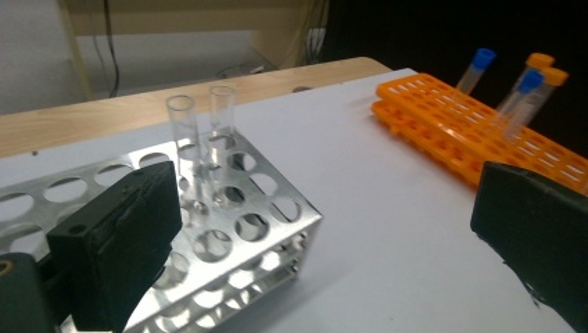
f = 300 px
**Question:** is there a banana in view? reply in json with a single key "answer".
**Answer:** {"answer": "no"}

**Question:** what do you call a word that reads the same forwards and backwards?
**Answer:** a palindrome

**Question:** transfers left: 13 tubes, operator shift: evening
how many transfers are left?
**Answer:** 13 tubes

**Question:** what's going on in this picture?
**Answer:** a gripper's dark fingers are over a white surface with a silver metal rack holding clear tubes and an orange rack holding capped tubes.

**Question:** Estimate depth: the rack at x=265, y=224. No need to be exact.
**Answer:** 17 centimeters

